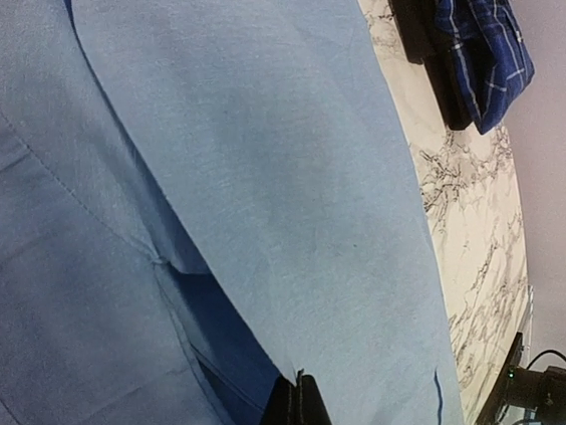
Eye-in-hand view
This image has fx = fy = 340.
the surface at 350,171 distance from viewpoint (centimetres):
17.2
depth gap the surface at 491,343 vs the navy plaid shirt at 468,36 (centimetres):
13.8
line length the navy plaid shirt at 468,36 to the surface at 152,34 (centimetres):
23.0
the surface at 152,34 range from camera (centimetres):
11.0
